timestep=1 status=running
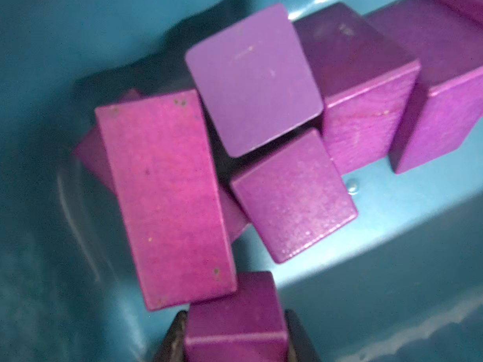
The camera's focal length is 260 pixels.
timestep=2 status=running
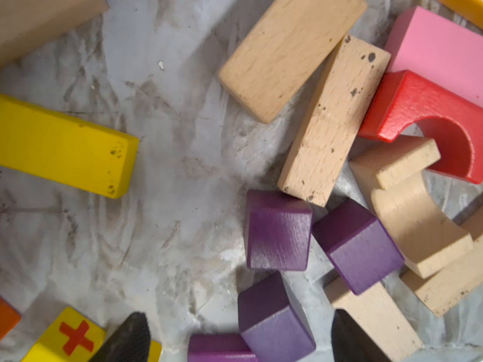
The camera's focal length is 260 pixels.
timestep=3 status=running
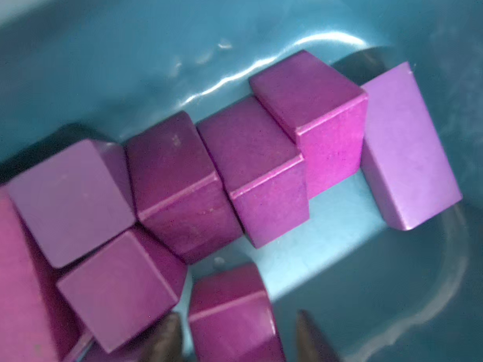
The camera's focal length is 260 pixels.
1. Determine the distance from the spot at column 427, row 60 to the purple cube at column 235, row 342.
The direct distance between the spot at column 427, row 60 and the purple cube at column 235, row 342 works out to 0.12 m.
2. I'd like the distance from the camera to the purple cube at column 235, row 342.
Measured from the camera, the purple cube at column 235, row 342 is 0.09 m away.
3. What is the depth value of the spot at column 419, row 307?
The distance from the camera to the spot at column 419, row 307 is 0.12 m.
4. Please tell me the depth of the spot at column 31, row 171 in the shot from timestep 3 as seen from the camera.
The depth of the spot at column 31, row 171 in the shot from timestep 3 is 0.08 m.
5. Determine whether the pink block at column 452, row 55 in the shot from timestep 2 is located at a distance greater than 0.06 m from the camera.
Yes.
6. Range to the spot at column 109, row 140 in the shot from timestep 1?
Judging by eye, the spot at column 109, row 140 in the shot from timestep 1 is 0.07 m from the camera.
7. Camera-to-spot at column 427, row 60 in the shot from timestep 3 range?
The z-distance from the camera to the spot at column 427, row 60 in the shot from timestep 3 is 0.10 m.
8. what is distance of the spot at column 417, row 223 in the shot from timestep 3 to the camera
Along the camera's viewing axis, the spot at column 417, row 223 in the shot from timestep 3 is 0.11 m out.
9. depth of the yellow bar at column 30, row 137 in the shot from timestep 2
The yellow bar at column 30, row 137 in the shot from timestep 2 is at a depth of 0.12 m.
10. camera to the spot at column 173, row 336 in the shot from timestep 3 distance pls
Along the camera's viewing axis, the spot at column 173, row 336 in the shot from timestep 3 is 0.08 m out.
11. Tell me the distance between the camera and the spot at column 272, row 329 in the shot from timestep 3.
The spot at column 272, row 329 in the shot from timestep 3 has a depth from the camera of 0.09 m.
